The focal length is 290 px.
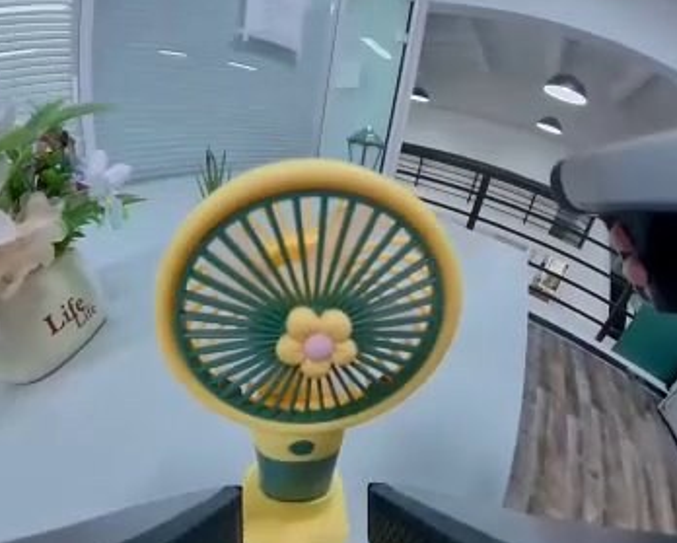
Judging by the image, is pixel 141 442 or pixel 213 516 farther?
pixel 141 442

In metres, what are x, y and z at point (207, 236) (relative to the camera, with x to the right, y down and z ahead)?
(-0.029, -0.009, 0.063)

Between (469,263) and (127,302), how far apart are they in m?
0.520

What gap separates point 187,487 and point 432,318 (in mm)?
147

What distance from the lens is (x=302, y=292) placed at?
0.070 metres

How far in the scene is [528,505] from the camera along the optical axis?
76.8 centimetres

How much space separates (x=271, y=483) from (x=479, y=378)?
0.206m

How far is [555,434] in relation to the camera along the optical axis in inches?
43.62

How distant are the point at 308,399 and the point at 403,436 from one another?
0.417ft

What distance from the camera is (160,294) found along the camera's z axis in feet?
0.209

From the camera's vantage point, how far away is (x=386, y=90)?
2.057 metres

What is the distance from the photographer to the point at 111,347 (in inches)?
7.73

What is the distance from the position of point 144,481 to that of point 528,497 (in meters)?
1.294

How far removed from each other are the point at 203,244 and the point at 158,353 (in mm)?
190

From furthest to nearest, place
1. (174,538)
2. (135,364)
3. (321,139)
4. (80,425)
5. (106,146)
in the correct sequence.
(321,139)
(106,146)
(135,364)
(80,425)
(174,538)

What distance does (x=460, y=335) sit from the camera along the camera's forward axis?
0.964 feet

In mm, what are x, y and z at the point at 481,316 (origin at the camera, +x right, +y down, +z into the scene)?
(176, 49, 345)

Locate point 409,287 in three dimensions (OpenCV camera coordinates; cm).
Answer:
(1.8, 0.4, 7.3)

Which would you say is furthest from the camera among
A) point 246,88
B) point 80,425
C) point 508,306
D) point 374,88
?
point 374,88

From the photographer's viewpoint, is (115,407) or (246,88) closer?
(115,407)

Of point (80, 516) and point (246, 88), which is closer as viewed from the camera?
point (80, 516)

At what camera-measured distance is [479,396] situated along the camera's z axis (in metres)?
0.217

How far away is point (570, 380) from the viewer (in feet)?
5.081
